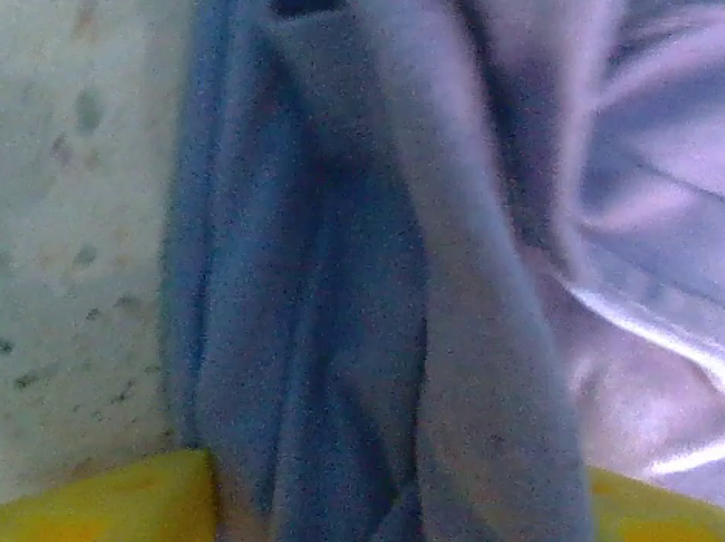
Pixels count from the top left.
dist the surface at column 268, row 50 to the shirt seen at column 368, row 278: 4 cm
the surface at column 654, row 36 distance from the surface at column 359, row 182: 7 cm
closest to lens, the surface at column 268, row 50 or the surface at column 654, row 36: the surface at column 268, row 50
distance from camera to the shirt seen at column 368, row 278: 9 cm
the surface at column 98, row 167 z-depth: 8 cm
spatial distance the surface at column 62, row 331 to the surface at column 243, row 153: 4 cm
